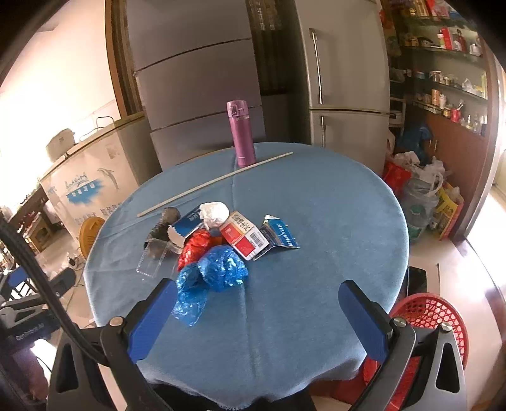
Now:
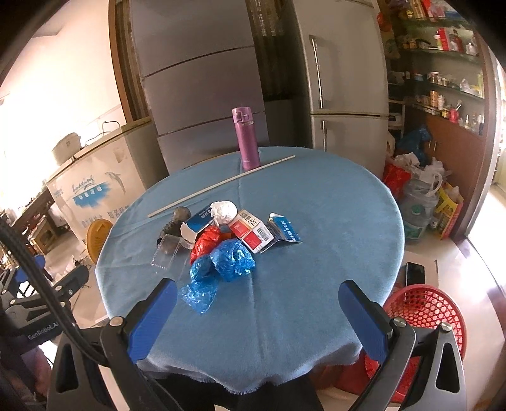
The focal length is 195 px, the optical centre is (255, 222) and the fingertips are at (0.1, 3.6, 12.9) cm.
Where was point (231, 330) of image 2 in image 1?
[221, 345]
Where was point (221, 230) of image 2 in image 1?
[211, 233]
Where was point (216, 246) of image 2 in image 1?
[204, 252]
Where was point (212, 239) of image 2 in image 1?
[201, 245]
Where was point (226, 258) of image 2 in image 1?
[215, 268]
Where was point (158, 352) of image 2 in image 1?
[146, 365]
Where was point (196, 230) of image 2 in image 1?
[184, 235]
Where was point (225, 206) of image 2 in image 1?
[215, 208]
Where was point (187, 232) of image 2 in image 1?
[174, 236]
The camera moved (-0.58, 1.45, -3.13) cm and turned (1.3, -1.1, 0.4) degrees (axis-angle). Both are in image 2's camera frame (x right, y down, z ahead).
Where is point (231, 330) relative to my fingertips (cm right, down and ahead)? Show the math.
In image 1: (221, 345)
Lens distortion: too large to triangulate
Depth by eye ≈ 25.2 cm
Right of the camera ≈ -3.6 cm
Down from the camera ≈ 15.8 cm
From the fingertips = (right, down, depth) - fingertips = (-3.6, 15.8, 25.2) - (0.1, 3.6, 12.9) = (-3.7, 12.2, 12.3) cm
Between the fingers? no
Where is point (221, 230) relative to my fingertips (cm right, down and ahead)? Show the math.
In image 1: (211, 233)
Lens distortion: small
Corrected for the turn = (211, 233) rotated by (-1.3, 1.1, -0.4) degrees = (215, 238)
Shift in y = 238 - 230 = 8 px, too small to triangulate
Depth by eye ≈ 38.7 cm
Right of the camera ≈ -7.0 cm
Down from the camera ≈ 1.5 cm
From the fingertips = (right, down, depth) - fingertips = (-7.0, 1.5, 38.7) - (0.1, 3.6, 12.9) = (-7.1, -2.1, 25.8) cm
Between the fingers? no
